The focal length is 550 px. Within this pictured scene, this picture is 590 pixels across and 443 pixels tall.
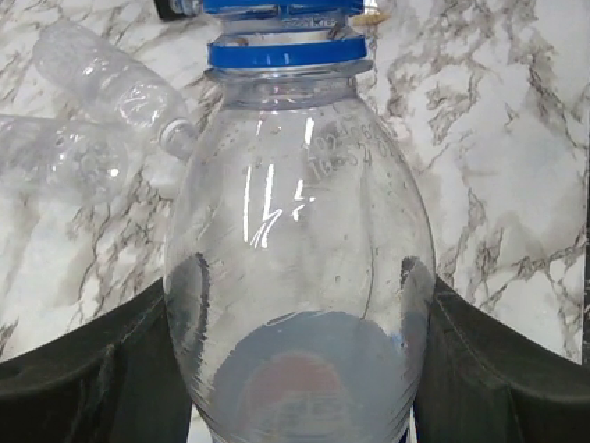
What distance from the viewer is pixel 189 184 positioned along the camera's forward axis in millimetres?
109

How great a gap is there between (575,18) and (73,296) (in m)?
0.498

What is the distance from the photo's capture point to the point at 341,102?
0.099 m

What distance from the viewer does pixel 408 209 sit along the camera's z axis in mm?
109

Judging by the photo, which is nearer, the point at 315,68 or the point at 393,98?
the point at 315,68

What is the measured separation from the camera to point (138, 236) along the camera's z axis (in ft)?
1.416

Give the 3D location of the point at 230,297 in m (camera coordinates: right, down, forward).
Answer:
(-0.011, 0.014, 0.099)

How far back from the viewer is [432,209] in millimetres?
393

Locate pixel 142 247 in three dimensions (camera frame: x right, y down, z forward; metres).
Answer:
(-0.116, 0.019, 0.424)

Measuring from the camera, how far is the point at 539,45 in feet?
1.562

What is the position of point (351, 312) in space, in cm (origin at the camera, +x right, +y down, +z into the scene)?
(1.0, 1.6, 9.9)

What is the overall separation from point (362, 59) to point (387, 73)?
41.3 cm

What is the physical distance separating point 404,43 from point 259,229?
0.461m

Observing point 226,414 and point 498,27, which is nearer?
point 226,414

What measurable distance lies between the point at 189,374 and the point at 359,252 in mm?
41

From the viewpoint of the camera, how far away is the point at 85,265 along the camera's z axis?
425mm

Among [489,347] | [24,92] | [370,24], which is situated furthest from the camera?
[24,92]

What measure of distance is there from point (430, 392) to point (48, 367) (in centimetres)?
7.0

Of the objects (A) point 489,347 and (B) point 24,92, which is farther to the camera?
(B) point 24,92

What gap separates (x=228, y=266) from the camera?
99 millimetres

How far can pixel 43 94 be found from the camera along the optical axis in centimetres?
57.0

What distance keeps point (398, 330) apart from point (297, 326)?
2.1 centimetres

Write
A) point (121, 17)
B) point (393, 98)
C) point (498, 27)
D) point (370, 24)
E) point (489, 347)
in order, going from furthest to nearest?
point (121, 17) → point (370, 24) → point (498, 27) → point (393, 98) → point (489, 347)
